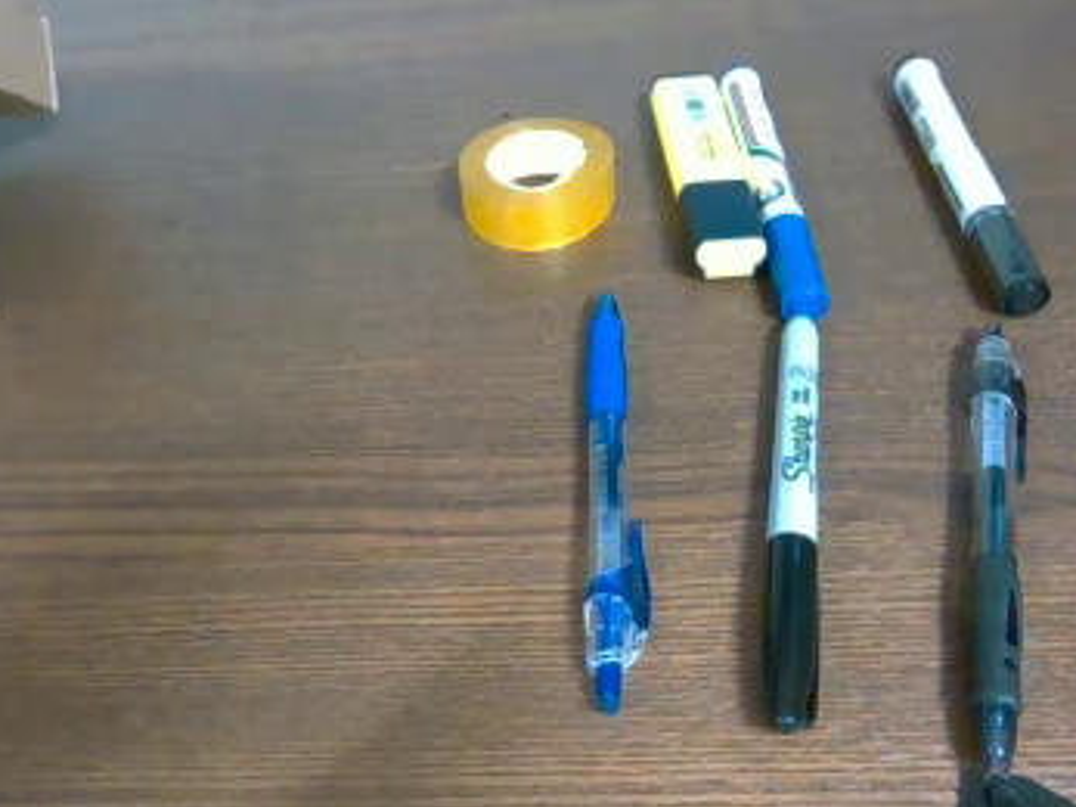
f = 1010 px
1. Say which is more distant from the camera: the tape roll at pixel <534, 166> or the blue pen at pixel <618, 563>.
I think the tape roll.
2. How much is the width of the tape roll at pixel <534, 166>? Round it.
Around 5 centimetres, I'd say.
